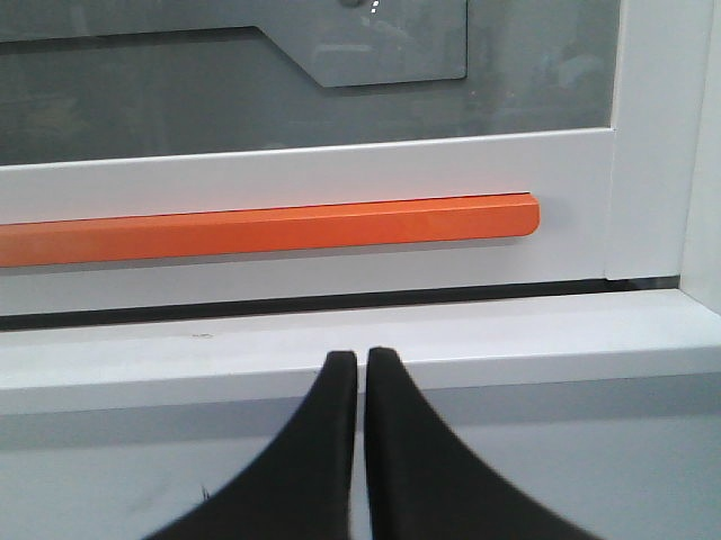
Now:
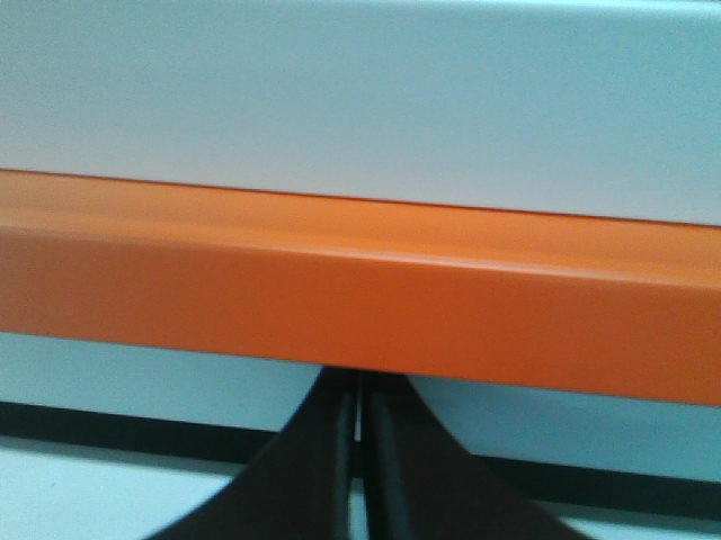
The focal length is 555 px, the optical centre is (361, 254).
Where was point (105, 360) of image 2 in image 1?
[208, 277]
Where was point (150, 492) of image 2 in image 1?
[232, 321]
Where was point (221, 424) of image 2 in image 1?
[253, 298]
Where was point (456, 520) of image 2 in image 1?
on the gripper
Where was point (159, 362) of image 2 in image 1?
[229, 275]
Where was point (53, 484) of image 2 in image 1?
[194, 324]
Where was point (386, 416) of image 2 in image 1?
on the gripper
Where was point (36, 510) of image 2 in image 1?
[191, 331]
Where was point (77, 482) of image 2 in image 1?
[203, 323]
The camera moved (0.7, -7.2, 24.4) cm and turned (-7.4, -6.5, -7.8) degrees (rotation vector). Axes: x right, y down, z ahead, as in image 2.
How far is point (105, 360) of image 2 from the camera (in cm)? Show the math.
Same point in image 1: (208, 277)
Lens distortion: small
With the camera's turn undone = (208, 277) rotated by (7.4, 6.5, 7.8) degrees = (276, 189)
Parallax in x = 276 - 105 = 171 px
Pixels from centre = 276 - 361 = -85 px
Depth = (focal length * move right - pixels from centre * move ahead) / parallax = (555 * 0.7 - (-85) * 24.4) / 171 = (388.5 - (-2074)) / 171 = 2462.5 / 171 = 14.4 cm
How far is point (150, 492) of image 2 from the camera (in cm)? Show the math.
Same point in image 1: (232, 321)
Lens distortion: small
With the camera's turn undone = (232, 321) rotated by (7.4, 6.5, 7.8) degrees = (294, 235)
Parallax in y = 235 - 492 = -257 px
Pixels from centre = 235 - 254 = -19 px
Depth = (focal length * move down - pixels from centre * move ahead) / parallax = (555 * (-7.2) - (-19) * 24.4) / (-257) = (-3996 - (-463.6)) / (-257) = -3532.4 / (-257) = 13.7 cm
